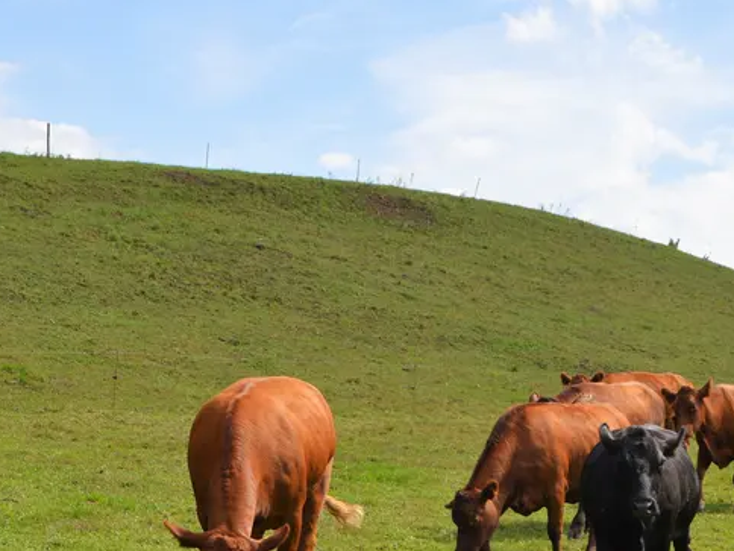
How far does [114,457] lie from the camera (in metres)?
20.6

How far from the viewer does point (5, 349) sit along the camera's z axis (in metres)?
31.0

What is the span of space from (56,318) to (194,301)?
5.82 metres

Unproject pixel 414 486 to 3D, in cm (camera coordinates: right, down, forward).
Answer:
(83, 366, 1955)

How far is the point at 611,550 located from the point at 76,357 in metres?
23.6

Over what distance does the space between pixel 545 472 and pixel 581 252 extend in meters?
44.9

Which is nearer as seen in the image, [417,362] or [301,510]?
[301,510]

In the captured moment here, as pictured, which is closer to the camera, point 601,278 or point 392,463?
point 392,463

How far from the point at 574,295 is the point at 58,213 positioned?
73.4ft

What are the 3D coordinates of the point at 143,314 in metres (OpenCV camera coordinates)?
(-7.45, 1.31, 37.17)

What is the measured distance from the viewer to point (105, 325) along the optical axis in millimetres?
35217

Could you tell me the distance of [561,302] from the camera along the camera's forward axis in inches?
1886

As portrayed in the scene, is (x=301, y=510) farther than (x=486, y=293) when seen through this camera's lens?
No

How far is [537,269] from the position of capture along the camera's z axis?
173 feet

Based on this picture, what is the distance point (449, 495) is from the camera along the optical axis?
61.3 ft

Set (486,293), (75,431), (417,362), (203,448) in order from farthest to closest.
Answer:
(486,293) → (417,362) → (75,431) → (203,448)

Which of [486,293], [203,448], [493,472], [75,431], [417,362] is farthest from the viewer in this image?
[486,293]

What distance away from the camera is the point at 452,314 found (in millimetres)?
43306

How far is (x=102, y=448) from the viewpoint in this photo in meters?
21.6

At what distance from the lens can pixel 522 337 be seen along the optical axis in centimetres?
4168

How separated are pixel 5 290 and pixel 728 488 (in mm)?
24428

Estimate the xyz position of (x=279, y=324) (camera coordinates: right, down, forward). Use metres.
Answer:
(-3.00, 1.67, 38.50)

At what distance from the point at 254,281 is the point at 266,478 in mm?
33151
